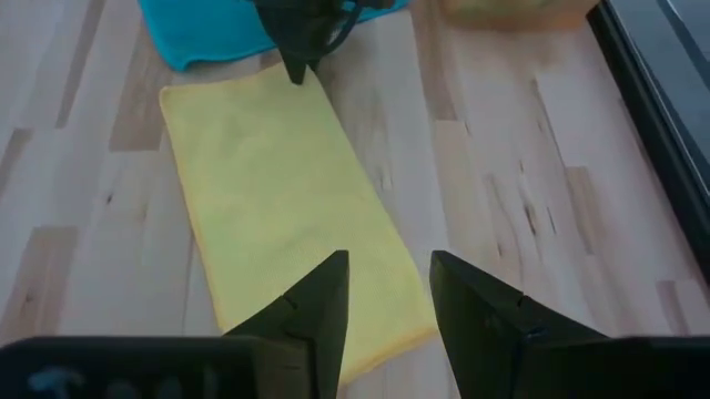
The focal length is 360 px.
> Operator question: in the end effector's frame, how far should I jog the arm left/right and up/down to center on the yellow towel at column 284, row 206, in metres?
0.075m left, 0.061m down
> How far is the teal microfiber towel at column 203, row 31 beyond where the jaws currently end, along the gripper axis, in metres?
0.337m
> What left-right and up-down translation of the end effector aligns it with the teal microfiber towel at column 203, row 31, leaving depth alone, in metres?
0.179m left, 0.093m up
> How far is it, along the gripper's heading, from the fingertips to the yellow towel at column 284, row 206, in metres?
0.202m
